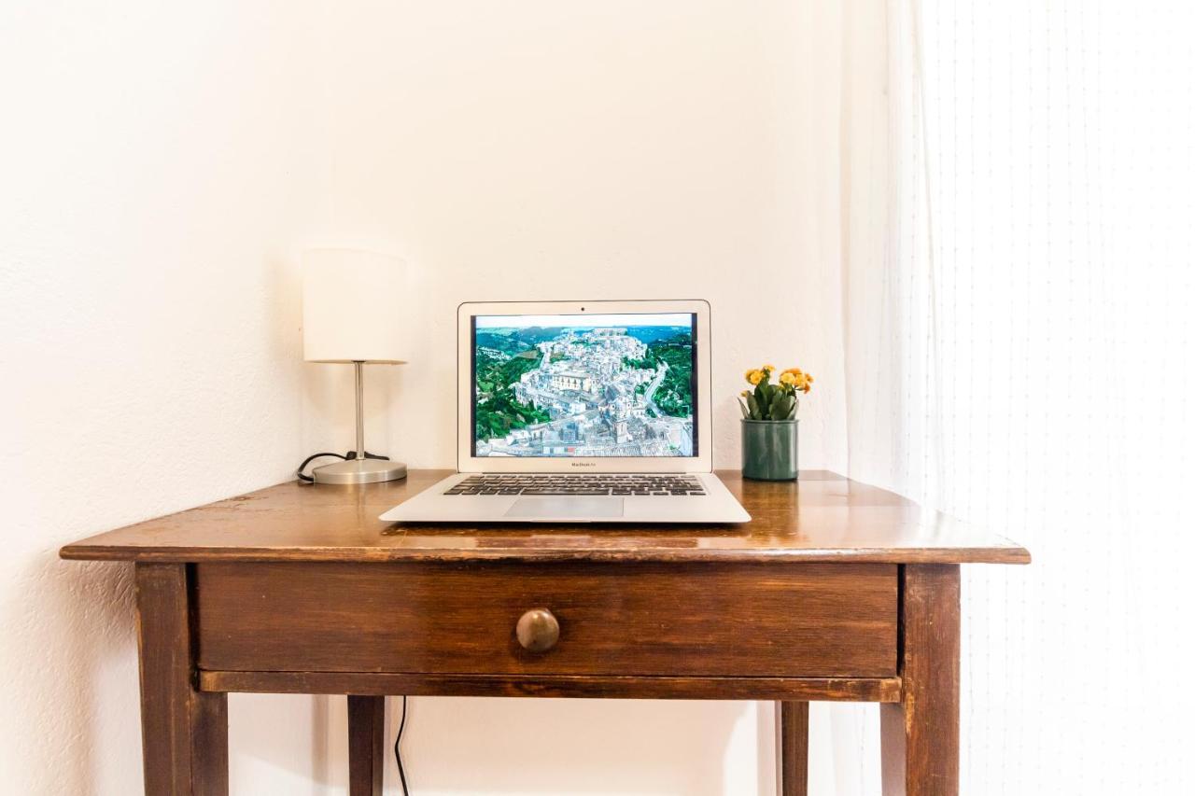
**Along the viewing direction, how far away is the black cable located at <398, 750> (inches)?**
34.6

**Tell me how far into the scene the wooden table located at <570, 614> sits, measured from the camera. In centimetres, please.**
50.4

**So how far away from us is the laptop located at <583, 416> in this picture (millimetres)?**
753

